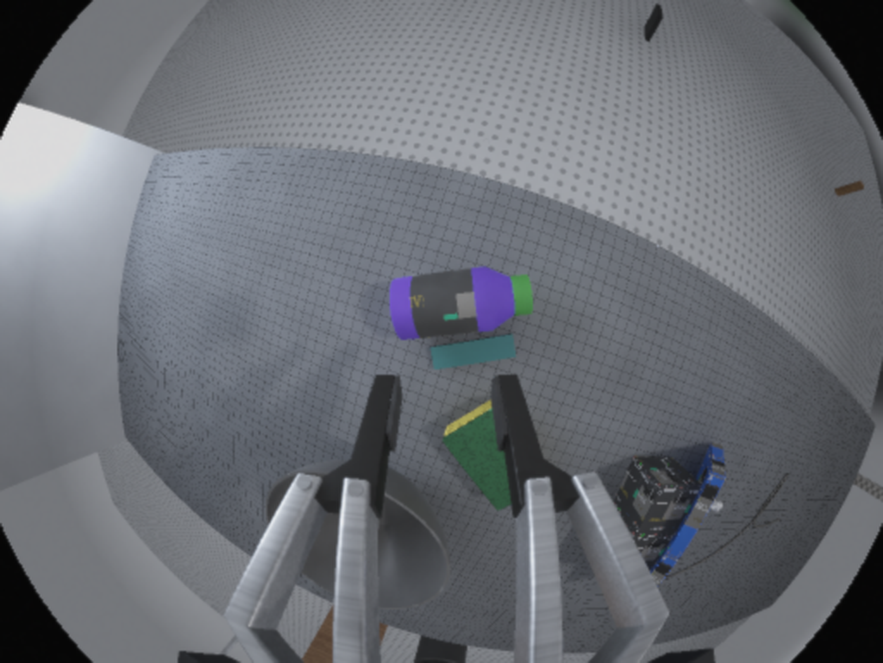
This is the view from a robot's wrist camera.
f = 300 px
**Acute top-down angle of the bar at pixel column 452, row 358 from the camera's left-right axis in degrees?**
10

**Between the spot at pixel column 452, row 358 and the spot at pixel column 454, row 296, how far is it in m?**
0.065

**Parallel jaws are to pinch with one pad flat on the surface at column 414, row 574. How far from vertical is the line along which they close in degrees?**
67

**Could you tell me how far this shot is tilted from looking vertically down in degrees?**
9

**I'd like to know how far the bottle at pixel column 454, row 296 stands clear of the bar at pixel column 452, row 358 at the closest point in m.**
0.012

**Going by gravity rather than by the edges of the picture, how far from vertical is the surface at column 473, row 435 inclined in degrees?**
89

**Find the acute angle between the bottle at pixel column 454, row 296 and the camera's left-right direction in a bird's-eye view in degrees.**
7

